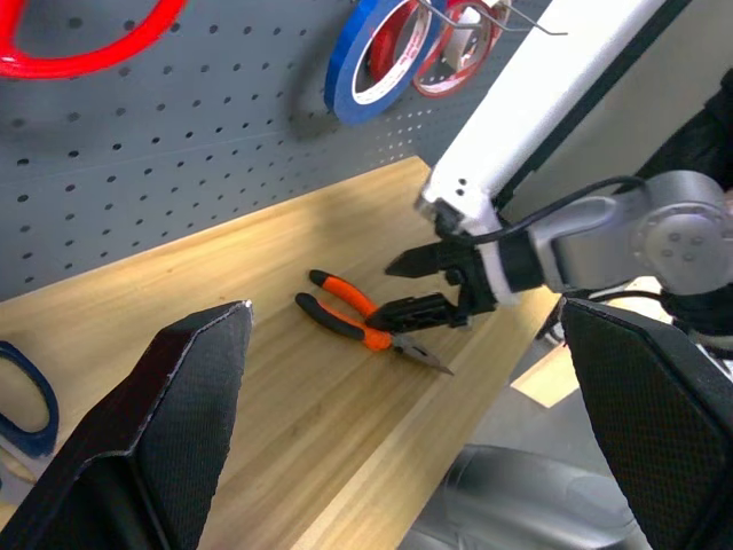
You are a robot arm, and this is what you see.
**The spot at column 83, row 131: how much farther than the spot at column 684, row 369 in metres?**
0.183

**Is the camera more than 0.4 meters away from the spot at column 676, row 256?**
Nope.

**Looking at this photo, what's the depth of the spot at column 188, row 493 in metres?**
0.070

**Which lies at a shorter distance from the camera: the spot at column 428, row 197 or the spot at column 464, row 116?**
spot at column 428, row 197

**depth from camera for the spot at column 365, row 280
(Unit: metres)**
0.459

